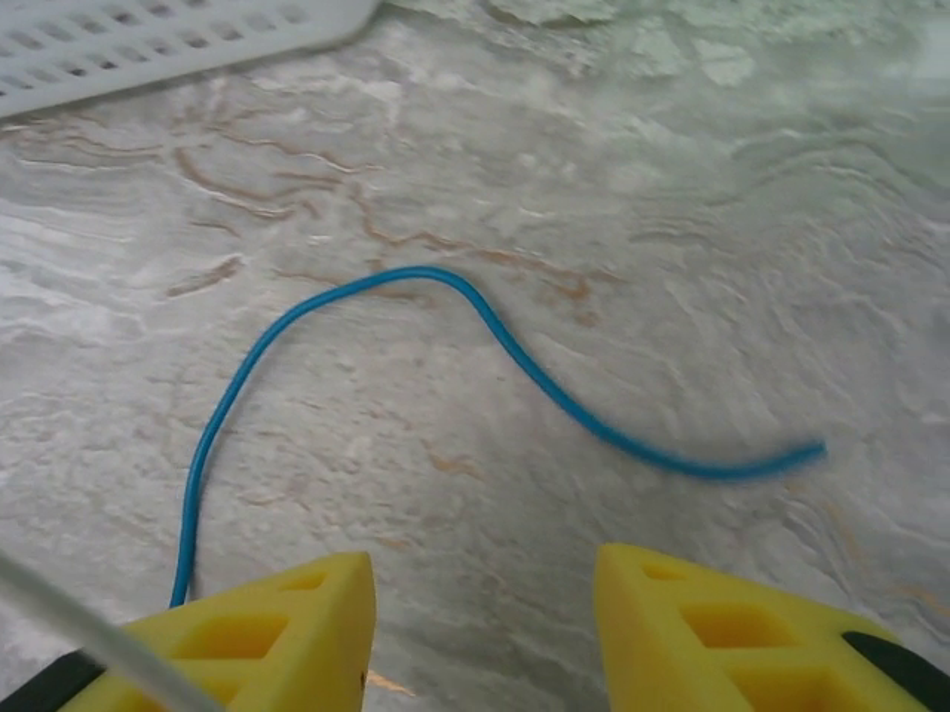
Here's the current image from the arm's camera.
The axial distance from the jaws to the white basket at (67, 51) is 113 millimeters.
With respect to the gripper tips, the lateral displacement of the white basket is 115 millimeters left.
